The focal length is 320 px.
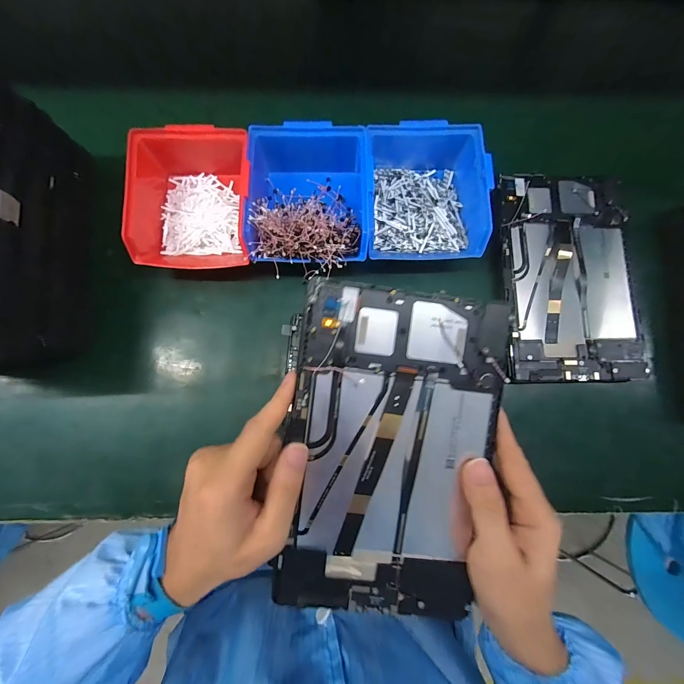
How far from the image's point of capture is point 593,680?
243 mm

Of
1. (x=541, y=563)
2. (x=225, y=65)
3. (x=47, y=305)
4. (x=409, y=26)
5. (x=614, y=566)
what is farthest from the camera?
(x=614, y=566)

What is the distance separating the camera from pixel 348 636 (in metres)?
0.271

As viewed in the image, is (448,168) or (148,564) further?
(448,168)

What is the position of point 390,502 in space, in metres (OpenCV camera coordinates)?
(0.036, 0.119, 0.238)

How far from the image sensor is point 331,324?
226 millimetres

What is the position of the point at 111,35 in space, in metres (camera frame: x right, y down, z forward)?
(-0.258, -0.343, 0.357)

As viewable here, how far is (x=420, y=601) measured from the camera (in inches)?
9.42

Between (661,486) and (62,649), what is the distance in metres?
0.537

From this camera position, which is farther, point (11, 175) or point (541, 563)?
point (11, 175)

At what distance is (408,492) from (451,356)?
106 millimetres

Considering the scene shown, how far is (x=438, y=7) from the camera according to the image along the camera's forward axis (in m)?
0.559

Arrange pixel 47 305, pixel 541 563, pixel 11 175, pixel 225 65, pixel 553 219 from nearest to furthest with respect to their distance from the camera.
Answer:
pixel 541 563, pixel 11 175, pixel 47 305, pixel 553 219, pixel 225 65

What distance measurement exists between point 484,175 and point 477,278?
112 mm

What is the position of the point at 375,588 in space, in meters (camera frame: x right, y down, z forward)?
(0.025, 0.183, 0.238)

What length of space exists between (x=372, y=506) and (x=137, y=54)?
0.550m

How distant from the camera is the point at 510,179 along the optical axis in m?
0.373

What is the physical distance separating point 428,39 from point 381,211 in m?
0.482

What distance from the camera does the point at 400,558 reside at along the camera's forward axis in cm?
23.8

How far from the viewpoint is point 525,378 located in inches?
13.27

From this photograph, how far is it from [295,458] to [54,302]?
298mm

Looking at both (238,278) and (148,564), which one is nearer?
(148,564)

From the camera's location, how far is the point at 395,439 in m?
0.231
